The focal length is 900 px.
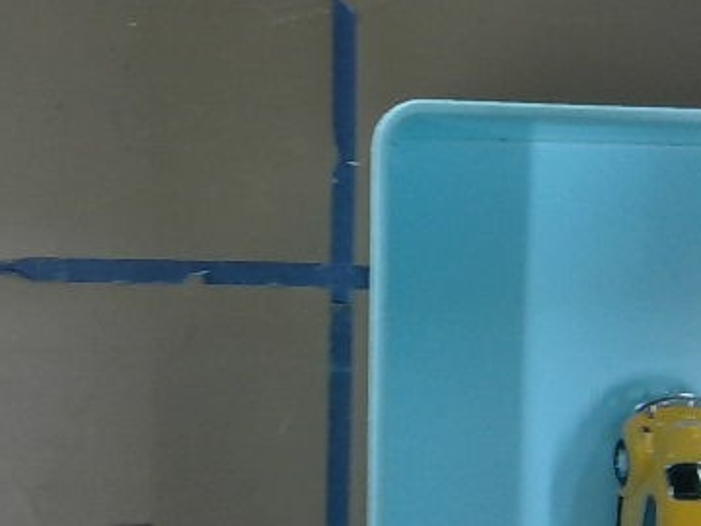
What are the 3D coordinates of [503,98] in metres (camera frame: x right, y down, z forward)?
(0.063, -0.068, 0.368)

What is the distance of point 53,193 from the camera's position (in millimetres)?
368

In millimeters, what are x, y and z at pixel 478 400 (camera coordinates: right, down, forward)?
(53, 57, 380)

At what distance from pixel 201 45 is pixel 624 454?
24.2 centimetres

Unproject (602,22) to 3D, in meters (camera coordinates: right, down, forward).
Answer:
(0.104, -0.099, 0.365)

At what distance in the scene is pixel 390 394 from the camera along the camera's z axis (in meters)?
0.378

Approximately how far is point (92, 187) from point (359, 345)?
12.7 cm

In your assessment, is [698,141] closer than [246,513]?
Yes

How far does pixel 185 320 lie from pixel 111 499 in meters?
0.083

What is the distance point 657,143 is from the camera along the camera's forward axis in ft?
1.209

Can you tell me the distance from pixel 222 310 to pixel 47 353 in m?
0.074

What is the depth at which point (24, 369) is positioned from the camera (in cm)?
37.8

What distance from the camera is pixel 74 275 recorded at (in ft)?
1.224

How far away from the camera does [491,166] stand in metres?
0.368

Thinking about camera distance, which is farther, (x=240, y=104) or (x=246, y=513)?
(x=246, y=513)

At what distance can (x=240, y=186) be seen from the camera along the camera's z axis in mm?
370

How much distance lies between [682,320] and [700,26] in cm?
12.3

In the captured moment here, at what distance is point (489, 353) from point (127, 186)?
165 mm

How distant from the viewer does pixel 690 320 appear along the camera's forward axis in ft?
1.249

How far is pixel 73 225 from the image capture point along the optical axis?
370 mm
